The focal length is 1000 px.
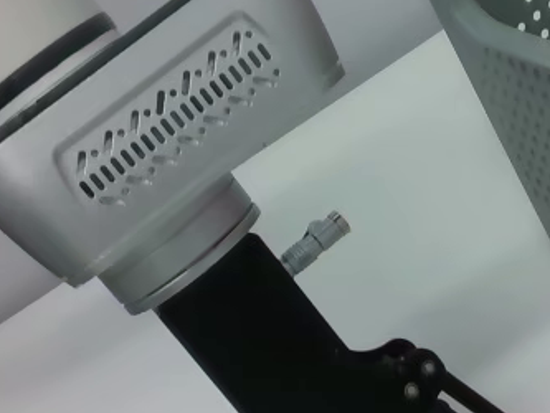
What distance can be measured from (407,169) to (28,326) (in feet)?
1.010

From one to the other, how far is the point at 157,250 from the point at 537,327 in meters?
0.229

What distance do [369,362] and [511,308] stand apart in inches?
6.51

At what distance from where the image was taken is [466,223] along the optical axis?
22.23 inches

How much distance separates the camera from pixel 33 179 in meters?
0.287

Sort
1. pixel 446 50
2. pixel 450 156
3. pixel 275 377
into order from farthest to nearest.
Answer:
pixel 446 50, pixel 450 156, pixel 275 377

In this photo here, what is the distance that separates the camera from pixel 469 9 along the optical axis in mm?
376

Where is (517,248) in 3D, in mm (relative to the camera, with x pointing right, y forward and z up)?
(128, 521, -22)

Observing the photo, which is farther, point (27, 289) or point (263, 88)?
point (27, 289)

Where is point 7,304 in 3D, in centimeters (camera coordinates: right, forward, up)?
(-20.8, 79.8, -7.7)

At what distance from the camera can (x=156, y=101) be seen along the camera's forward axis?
0.288m

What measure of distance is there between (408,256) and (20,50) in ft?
1.003

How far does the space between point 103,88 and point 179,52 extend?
0.024 meters

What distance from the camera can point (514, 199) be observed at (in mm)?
560

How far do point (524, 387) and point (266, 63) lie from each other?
0.223m

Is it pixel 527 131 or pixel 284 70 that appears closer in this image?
pixel 284 70

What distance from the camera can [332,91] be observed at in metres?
0.838

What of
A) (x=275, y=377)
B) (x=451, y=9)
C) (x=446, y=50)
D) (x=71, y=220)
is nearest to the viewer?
(x=71, y=220)

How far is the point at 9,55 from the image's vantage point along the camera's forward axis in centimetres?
31.6

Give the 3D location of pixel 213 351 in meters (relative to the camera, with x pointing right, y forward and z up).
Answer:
(-0.020, 0.330, -0.047)

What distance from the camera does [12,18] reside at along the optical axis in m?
0.317

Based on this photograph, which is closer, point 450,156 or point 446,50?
point 450,156

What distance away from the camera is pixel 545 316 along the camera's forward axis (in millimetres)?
469
